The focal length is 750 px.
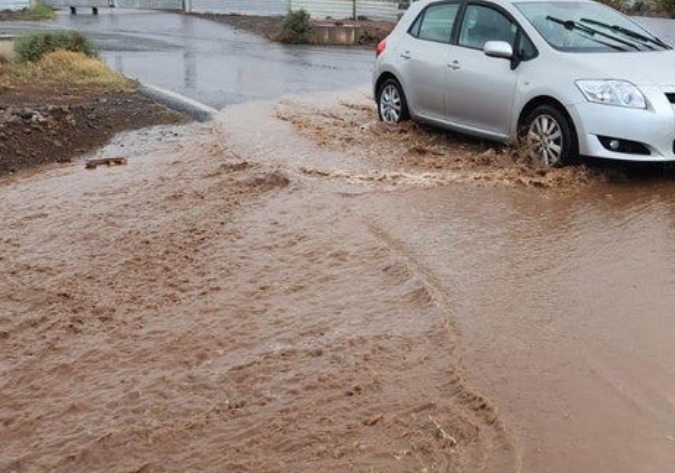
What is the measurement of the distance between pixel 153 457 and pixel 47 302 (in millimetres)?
1880

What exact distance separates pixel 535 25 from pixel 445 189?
1.98 meters

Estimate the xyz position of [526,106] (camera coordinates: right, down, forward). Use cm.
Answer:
(177, -122, 685)

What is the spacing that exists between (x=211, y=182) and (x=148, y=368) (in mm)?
3433

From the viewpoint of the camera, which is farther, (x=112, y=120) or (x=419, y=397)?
(x=112, y=120)

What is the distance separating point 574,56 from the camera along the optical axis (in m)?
6.58

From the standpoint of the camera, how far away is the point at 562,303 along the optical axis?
13.7ft

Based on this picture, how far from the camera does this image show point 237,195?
651 cm

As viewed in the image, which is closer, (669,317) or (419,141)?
(669,317)

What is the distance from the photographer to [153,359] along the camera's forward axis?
12.4ft

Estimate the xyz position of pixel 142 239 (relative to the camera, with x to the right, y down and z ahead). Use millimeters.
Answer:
(-1403, 18, 5518)

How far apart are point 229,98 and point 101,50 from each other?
313 inches

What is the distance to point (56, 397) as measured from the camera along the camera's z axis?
3.50m

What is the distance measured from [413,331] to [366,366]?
442mm

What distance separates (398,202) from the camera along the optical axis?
6.17 metres

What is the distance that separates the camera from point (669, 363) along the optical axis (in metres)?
3.48

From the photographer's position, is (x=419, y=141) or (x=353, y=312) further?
(x=419, y=141)

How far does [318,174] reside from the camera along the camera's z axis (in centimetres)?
708

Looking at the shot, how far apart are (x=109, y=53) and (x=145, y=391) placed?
15.6m

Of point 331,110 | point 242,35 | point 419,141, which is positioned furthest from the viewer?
point 242,35

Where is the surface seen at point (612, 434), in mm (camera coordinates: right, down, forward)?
(1106, 794, 2954)

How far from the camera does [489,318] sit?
4026mm

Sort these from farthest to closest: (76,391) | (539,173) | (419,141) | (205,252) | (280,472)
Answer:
(419,141) → (539,173) → (205,252) → (76,391) → (280,472)
